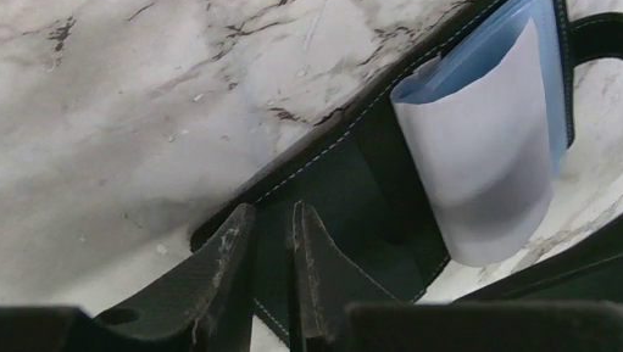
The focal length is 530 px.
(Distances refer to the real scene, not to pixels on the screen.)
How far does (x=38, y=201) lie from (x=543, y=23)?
16.9 cm

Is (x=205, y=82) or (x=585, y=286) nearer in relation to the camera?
(x=205, y=82)

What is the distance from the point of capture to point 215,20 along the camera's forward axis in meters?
0.128

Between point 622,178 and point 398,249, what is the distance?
0.584 ft

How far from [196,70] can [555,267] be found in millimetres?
114

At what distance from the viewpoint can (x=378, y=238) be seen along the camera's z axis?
0.196 metres

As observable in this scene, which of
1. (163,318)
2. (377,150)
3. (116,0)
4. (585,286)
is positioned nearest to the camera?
(163,318)

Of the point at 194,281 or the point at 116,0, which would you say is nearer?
the point at 194,281

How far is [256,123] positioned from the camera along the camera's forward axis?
0.490ft

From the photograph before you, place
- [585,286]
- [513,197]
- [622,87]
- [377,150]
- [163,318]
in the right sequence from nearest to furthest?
[163,318], [585,286], [377,150], [513,197], [622,87]

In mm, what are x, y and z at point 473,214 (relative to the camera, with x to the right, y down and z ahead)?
(60, 14, 196)

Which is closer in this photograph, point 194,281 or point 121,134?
point 194,281

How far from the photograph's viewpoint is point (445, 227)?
20.6cm

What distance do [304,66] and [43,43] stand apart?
0.068 metres

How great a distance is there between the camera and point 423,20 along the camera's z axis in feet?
0.539

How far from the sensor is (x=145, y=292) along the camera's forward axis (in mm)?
86

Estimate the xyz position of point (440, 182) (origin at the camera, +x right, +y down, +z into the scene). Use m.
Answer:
(0.045, 0.002, 0.186)

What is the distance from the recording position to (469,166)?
0.180 m

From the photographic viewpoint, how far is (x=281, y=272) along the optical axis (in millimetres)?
177

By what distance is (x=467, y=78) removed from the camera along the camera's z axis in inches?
6.48

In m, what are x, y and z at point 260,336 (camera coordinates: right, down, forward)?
(-0.019, 0.059, 0.196)

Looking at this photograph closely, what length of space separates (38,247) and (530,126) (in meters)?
0.161

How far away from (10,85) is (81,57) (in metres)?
0.016
